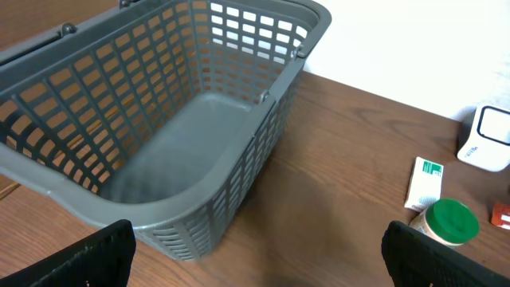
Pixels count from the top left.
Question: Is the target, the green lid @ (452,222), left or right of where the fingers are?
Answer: right

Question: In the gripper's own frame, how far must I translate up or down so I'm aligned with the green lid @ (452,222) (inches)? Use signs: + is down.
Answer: 8.1

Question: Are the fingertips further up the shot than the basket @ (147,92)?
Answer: no

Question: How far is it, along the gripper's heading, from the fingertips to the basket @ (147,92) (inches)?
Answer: 15.6

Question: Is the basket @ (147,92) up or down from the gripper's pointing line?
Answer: down

